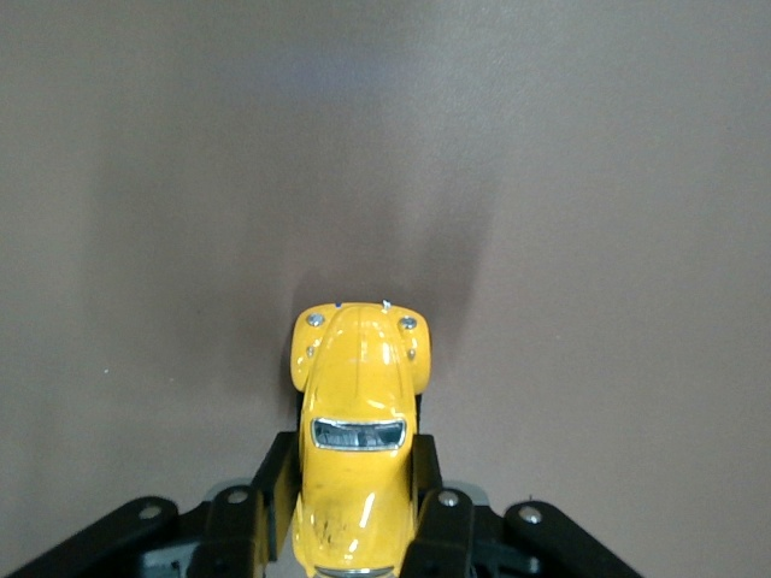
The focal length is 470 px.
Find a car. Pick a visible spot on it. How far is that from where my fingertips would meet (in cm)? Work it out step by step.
Where the fingertips would meet: pixel (357, 460), depth ≈ 16.4 cm
Car: pixel (359, 354), depth ≈ 14.7 cm
Ahead = object depth − fingertip depth = 14.7 − 16.4 = -1.7 cm
Right of the fingertips ≈ 0.2 cm
Down from the fingertips ≈ -4.0 cm
Straight-line distance = √(ahead² + right² + down²) = √((-1.7)² + 0.2² + (-4.0)²) = 4.4 cm
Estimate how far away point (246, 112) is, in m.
0.16
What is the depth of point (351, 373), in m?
0.15
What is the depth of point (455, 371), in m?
0.18
